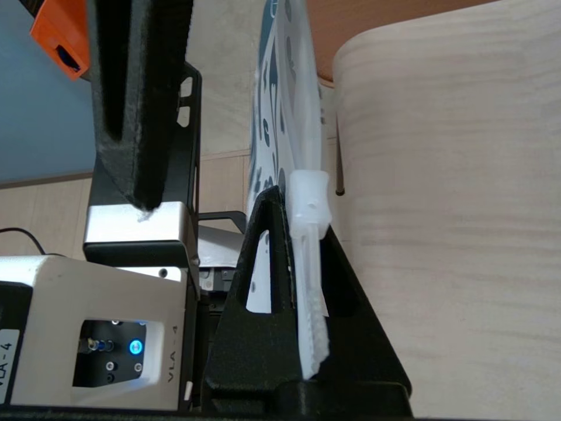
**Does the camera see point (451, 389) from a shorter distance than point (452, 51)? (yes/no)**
yes

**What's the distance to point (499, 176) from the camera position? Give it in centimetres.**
25.9

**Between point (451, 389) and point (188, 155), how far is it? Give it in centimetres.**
40.2

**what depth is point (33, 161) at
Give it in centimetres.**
116.5

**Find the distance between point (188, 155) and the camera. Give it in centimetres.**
50.3

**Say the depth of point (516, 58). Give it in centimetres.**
28.1

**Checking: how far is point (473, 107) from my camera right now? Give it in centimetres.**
27.8

